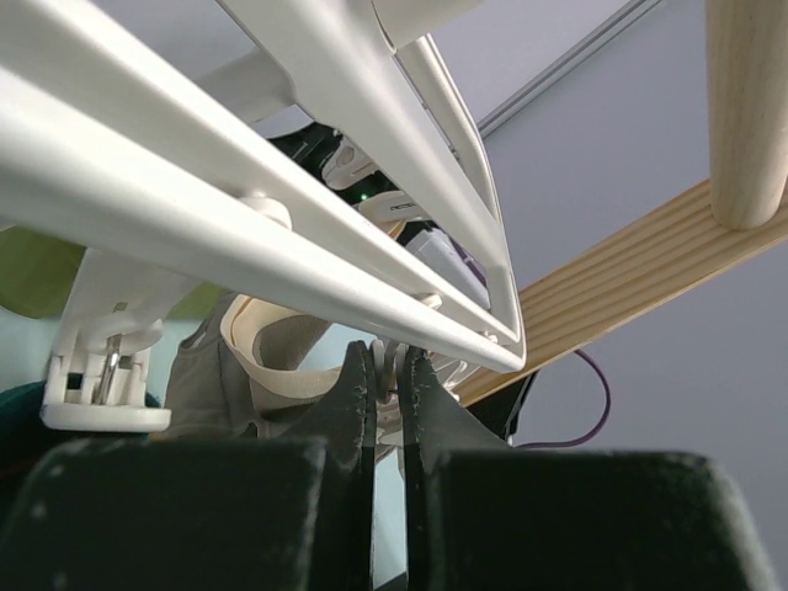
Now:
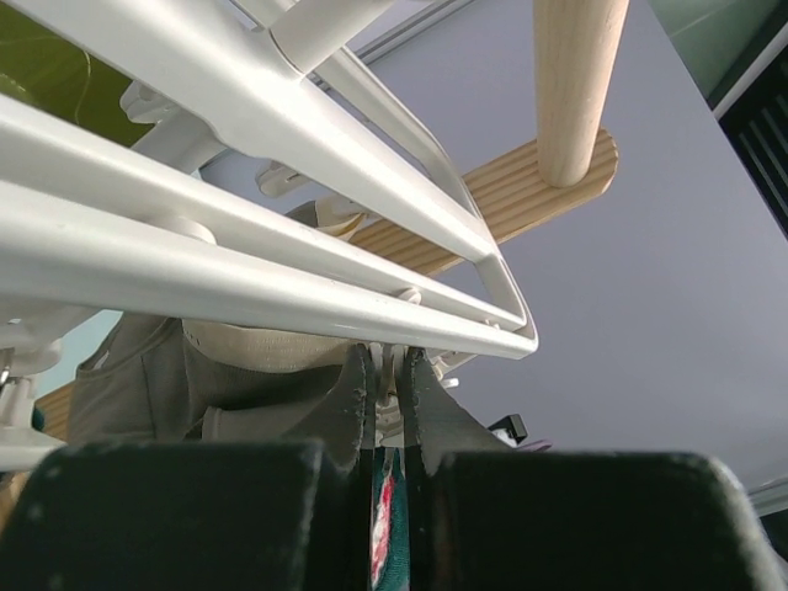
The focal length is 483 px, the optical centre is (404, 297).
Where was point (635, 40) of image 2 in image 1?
out of view
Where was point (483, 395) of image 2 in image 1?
hidden
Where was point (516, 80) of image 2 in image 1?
[655, 122]
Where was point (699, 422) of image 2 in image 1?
out of view
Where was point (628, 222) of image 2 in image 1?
out of view
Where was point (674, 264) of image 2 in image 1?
out of view
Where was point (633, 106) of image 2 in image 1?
out of view
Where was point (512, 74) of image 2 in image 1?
[651, 117]
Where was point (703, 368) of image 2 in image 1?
out of view
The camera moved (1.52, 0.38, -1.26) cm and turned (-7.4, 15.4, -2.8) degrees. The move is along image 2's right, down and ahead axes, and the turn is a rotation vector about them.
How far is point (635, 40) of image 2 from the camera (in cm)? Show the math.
In image 1: out of view, so can't triangulate
Depth: about 81.7 cm
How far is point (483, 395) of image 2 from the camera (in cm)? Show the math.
In image 1: hidden, so can't triangulate
Depth: about 87.7 cm
